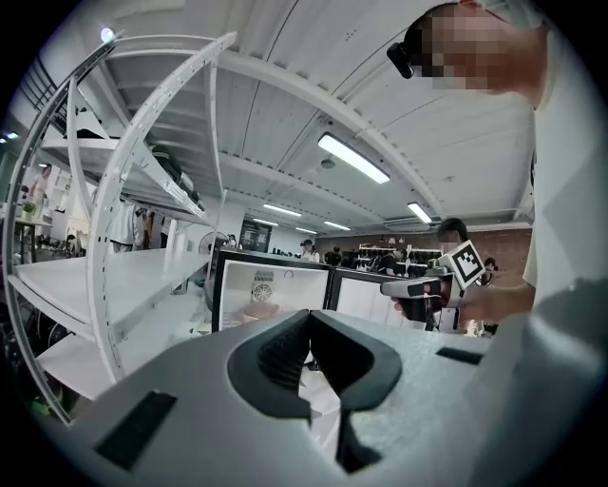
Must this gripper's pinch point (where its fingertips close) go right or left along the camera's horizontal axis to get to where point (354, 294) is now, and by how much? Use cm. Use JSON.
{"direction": "right", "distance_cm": 17.4}

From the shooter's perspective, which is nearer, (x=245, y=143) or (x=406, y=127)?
(x=406, y=127)

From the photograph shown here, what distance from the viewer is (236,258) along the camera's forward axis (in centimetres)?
38.7

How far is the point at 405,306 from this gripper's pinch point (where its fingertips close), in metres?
0.244

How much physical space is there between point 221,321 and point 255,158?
287.4 cm

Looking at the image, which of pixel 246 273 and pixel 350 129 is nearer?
pixel 246 273

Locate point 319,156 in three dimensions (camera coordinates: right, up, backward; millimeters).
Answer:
(232, 1412, -2183)

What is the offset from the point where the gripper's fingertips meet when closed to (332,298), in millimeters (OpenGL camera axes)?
(94, -162, -402)

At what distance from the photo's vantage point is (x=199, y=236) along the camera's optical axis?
3.733 metres

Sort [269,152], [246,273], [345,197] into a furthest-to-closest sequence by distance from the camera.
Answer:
[345,197] > [269,152] > [246,273]

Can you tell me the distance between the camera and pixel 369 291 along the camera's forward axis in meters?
0.482

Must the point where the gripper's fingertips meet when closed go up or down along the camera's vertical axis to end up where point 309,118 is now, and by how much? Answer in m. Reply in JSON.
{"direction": "up", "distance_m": 1.563}

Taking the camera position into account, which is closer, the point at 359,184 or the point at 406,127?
the point at 406,127

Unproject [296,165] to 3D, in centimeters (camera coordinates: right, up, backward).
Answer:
(-16.9, 143.6, -255.3)

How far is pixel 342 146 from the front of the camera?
4.686ft

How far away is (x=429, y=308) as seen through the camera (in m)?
0.203

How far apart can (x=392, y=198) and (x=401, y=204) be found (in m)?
0.376

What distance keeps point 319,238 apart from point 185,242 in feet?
14.085

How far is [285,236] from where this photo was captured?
5.000 meters

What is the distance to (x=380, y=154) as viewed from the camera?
180.6 cm

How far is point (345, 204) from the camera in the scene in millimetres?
3672

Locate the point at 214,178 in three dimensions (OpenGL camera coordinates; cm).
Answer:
(-86.8, 59.6, -116.4)

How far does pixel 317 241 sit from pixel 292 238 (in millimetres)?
1009

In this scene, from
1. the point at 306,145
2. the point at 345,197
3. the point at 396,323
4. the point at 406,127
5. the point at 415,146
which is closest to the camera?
the point at 396,323

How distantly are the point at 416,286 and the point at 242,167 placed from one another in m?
3.134

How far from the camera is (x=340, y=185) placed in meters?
2.978

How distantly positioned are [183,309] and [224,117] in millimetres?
2364
